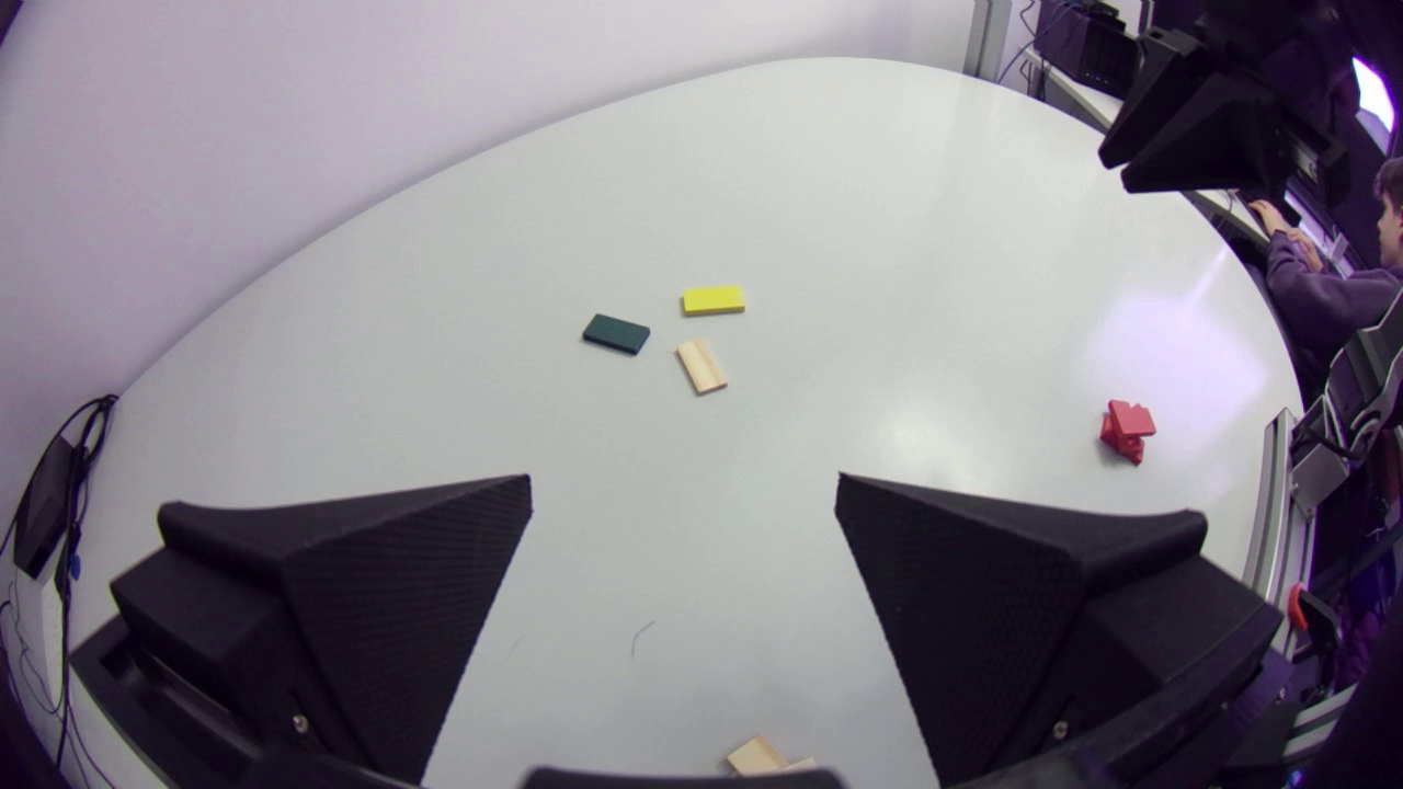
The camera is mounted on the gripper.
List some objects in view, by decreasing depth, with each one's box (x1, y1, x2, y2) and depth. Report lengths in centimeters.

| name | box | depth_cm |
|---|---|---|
| yellow block | [683, 286, 745, 316] | 34.7 |
| dark green block | [583, 315, 650, 355] | 33.1 |
| light wooden block | [676, 340, 728, 395] | 31.7 |
| light wooden block | [727, 735, 787, 776] | 16.5 |

